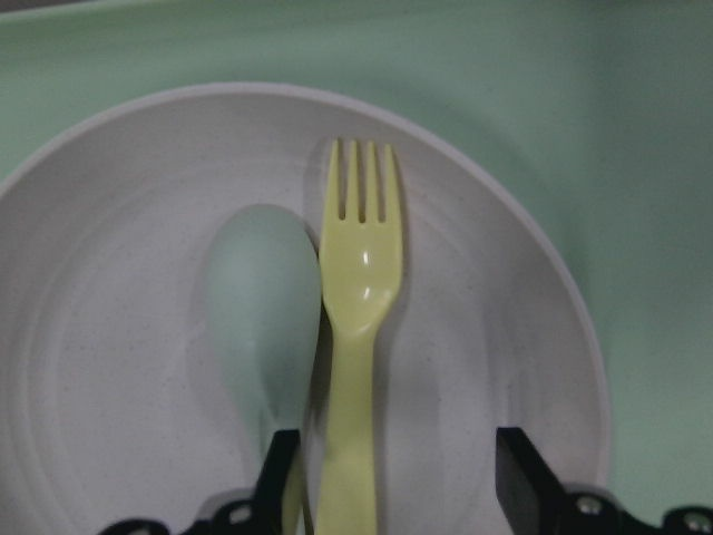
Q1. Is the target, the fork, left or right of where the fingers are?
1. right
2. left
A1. 2

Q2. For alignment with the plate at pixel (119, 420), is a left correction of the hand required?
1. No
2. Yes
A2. 2

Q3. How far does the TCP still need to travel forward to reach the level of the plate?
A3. 1.6 centimeters

